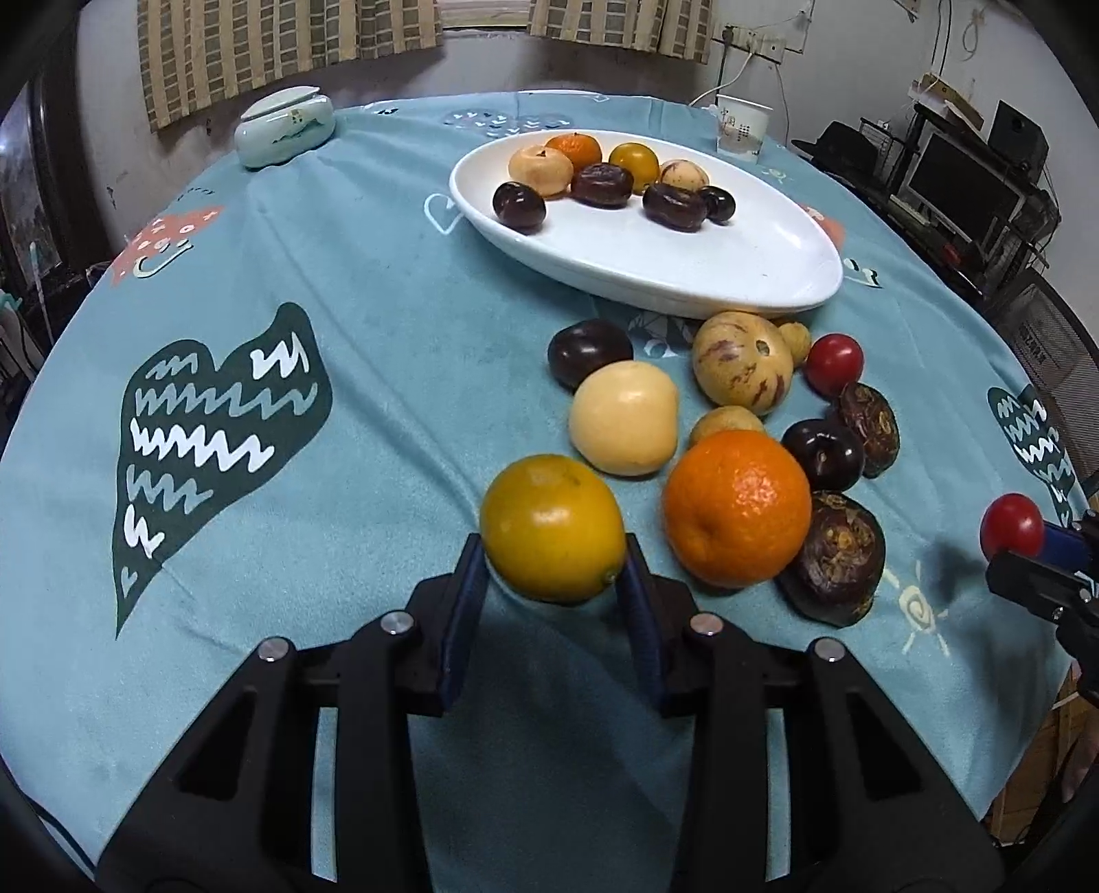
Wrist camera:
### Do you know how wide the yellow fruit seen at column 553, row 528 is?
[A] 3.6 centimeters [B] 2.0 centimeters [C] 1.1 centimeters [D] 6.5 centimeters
A

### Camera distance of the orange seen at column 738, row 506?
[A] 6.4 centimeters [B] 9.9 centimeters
B

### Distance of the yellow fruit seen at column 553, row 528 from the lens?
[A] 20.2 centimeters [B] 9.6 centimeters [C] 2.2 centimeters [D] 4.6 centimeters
B

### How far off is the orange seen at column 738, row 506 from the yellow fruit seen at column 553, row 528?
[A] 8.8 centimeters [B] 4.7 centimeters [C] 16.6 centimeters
B

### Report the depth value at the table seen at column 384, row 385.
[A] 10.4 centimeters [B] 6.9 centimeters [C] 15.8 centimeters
C

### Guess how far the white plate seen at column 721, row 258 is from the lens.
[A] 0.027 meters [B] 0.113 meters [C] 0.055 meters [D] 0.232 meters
D

